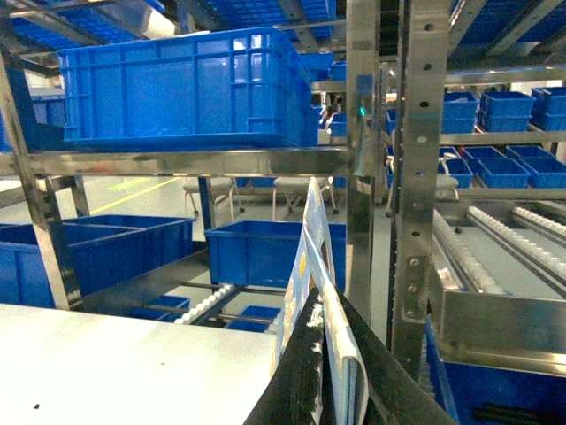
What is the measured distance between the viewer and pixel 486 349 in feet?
1.58

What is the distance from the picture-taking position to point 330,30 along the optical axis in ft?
3.42

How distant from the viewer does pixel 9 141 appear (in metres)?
0.67

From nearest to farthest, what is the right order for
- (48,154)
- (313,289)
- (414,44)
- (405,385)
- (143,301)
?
(405,385), (313,289), (414,44), (48,154), (143,301)

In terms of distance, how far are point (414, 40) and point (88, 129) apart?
21.49 inches

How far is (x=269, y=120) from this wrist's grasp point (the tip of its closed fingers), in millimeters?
482

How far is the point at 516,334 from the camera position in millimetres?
454

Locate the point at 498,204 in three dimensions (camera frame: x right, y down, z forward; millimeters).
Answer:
(718, -55, 1231)

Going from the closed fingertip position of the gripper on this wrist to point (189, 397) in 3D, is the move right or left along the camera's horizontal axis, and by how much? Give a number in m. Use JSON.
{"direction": "left", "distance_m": 0.163}

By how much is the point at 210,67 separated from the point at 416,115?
1.062 ft

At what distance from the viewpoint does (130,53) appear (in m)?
0.58

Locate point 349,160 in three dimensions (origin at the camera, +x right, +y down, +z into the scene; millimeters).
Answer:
(88, -91, 540)

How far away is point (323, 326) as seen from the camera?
0.273 ft

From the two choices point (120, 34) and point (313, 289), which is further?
point (120, 34)

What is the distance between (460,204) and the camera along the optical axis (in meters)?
1.25

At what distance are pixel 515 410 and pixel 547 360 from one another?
0.64m

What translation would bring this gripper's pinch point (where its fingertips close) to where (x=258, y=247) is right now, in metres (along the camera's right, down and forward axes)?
(-0.110, 0.061, 1.016)

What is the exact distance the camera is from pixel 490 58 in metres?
1.08

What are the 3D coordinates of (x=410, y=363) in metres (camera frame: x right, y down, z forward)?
(0.220, 0.262, 0.653)

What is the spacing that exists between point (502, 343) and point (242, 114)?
488 mm

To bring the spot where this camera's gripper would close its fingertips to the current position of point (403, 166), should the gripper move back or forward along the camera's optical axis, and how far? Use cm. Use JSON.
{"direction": "forward", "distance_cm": 44.8}

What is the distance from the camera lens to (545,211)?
1.15 m

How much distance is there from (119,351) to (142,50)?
0.53m

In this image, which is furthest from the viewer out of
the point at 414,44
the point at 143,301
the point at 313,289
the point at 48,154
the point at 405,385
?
the point at 143,301

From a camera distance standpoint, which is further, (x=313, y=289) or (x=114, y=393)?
(x=114, y=393)

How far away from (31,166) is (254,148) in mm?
440
